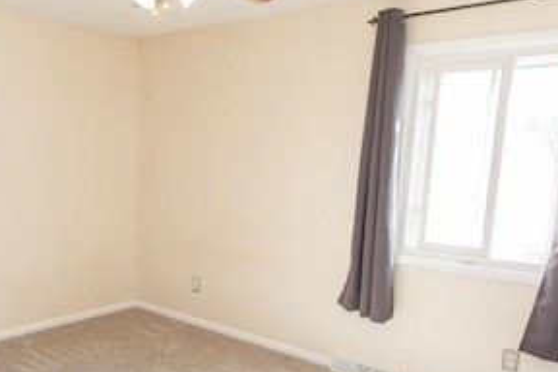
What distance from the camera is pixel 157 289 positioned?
4966 mm

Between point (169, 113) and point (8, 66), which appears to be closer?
point (8, 66)

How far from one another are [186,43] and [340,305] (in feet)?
7.91

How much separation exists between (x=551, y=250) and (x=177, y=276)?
2.84m

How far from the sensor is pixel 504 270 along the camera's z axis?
341 centimetres

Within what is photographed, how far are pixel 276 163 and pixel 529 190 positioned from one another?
1.61 m

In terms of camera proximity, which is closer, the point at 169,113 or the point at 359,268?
the point at 359,268

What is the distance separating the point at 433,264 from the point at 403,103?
986mm

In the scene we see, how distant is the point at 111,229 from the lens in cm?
486

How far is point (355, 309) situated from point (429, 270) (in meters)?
0.51

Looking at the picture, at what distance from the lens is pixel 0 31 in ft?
12.7

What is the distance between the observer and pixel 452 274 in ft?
11.7

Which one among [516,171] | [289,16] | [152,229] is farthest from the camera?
[152,229]

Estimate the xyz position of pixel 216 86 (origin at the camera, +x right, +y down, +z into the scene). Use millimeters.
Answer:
(-520, -765, 4519)

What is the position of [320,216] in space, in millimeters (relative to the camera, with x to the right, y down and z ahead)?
(261, 223, 4032)

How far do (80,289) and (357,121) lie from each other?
2639mm

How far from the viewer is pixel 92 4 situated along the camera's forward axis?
3.81m

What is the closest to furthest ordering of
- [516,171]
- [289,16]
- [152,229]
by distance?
[516,171]
[289,16]
[152,229]

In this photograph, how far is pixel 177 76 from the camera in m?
4.75

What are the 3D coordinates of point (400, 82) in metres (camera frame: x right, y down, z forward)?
(0.67, -0.59, 3.60)

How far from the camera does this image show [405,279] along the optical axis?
12.1 feet

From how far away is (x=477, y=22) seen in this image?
3487 mm
